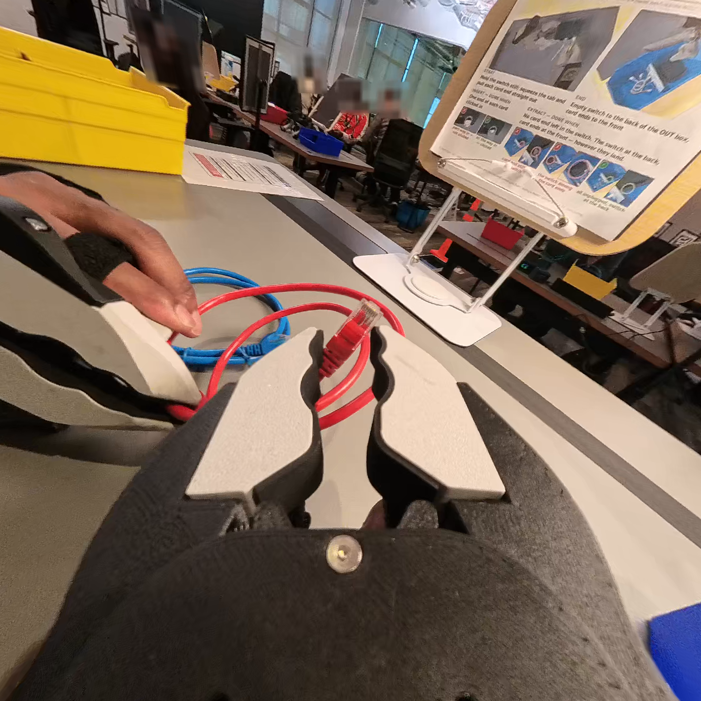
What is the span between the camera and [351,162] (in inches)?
94.10

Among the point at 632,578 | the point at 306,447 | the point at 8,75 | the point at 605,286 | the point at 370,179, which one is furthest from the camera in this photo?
the point at 370,179

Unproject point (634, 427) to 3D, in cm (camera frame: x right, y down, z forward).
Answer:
(36.8, 10.0, 38.1)

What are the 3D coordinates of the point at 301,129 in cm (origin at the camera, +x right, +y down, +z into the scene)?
(-37.4, -169.5, 225.5)

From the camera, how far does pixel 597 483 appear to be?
0.281 meters

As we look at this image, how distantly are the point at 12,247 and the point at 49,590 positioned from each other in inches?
5.51

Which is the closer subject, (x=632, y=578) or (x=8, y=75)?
(x=632, y=578)

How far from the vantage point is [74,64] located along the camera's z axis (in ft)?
1.512

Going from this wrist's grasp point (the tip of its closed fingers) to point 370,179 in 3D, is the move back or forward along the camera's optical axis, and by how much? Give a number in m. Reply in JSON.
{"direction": "forward", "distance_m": 3.777}

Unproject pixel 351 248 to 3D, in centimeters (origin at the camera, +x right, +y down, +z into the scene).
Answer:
(0.2, -17.6, 50.7)

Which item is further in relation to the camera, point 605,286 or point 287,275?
point 605,286

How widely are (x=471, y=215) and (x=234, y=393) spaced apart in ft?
12.223

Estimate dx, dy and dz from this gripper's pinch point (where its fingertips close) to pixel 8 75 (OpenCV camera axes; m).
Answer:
(-0.363, -0.284, 0.169)

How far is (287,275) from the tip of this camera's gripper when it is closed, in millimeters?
256

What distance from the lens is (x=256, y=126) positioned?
1801mm

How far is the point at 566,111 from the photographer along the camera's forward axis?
349 mm

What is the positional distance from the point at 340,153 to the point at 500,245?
1530mm

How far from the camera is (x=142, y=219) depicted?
1.177ft

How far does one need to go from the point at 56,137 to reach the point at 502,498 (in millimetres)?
587

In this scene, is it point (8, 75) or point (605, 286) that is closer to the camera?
point (8, 75)

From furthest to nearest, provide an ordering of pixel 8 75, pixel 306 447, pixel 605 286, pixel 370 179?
pixel 370 179
pixel 605 286
pixel 8 75
pixel 306 447

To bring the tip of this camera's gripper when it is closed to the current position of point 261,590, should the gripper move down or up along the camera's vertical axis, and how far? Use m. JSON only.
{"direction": "down", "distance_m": 0.046}

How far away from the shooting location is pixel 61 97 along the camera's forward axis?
34.7 cm

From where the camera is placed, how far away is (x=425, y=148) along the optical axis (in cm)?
46.5

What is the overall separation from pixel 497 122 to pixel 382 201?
4027 millimetres

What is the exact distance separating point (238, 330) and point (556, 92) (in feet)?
1.521

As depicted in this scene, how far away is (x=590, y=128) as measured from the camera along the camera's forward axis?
33.7 cm
